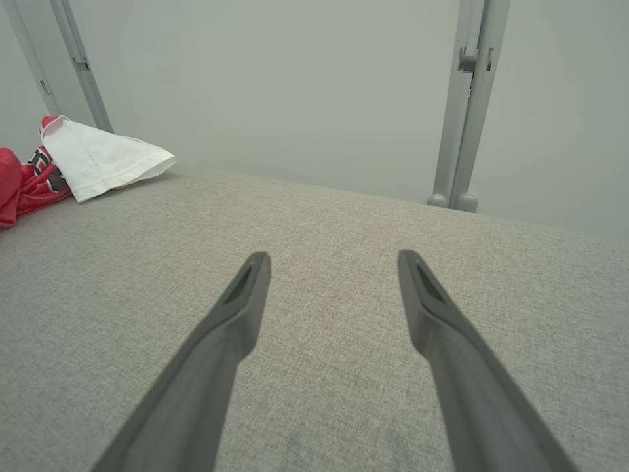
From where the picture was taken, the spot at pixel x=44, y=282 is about 26 cm away.
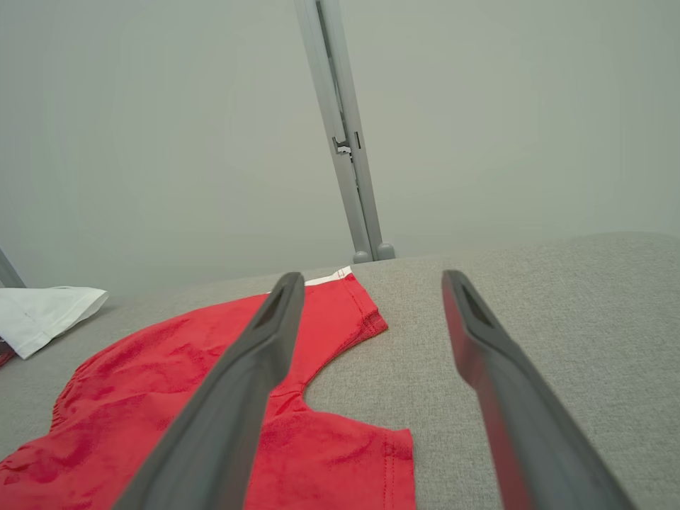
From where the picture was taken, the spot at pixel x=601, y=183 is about 67 cm away.
